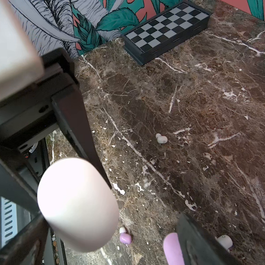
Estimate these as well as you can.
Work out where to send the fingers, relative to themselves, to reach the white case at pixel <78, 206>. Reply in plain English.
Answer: 0.019 meters to the left, 0.012 meters up and 0.001 meters forward, gripper frame.
